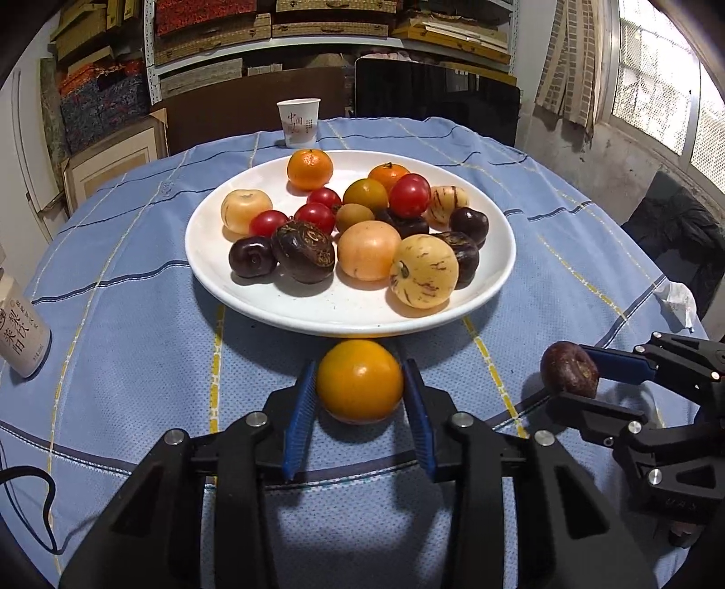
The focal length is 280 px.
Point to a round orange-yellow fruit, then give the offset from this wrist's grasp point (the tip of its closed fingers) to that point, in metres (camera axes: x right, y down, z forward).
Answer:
(360, 380), offset (0.001, -0.004, -0.028)

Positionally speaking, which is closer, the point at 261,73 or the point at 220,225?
the point at 220,225

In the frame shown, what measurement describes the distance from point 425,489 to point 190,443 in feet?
0.331

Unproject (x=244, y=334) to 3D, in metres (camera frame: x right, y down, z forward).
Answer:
(-0.070, 0.022, 0.160)

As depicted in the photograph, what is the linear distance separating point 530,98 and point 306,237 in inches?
70.31

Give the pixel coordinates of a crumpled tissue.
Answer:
(677,296)

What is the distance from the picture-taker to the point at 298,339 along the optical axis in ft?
0.524

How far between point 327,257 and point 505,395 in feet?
0.441

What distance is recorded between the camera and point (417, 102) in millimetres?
1060

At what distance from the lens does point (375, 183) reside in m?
0.214

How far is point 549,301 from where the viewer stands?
7.14 inches

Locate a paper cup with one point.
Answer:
(298, 122)

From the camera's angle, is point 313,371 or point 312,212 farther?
point 312,212

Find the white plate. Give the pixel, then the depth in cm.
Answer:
[344,312], 16.3 cm

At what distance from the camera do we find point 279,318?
0.394ft

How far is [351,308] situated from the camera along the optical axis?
0.542 ft

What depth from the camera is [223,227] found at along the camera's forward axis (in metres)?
0.211

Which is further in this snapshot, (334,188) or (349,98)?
(349,98)

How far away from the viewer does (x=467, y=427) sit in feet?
0.236

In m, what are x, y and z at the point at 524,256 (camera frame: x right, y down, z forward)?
(0.150, -0.038, 0.217)

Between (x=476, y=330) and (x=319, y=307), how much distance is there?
3.95 inches
